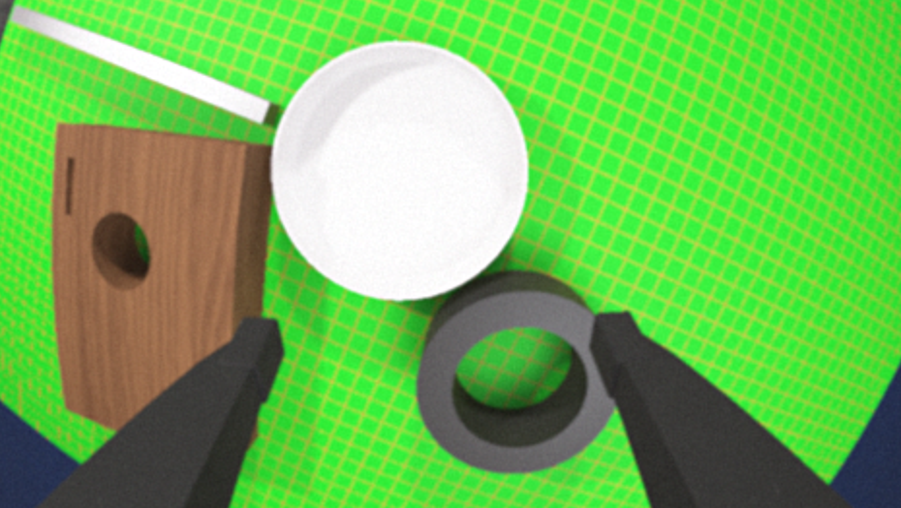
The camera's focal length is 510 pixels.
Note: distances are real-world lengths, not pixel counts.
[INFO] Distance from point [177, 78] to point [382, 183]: 148 millimetres
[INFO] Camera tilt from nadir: 12 deg
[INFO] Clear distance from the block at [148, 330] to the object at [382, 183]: 9 millimetres
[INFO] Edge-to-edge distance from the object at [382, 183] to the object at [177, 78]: 17 millimetres
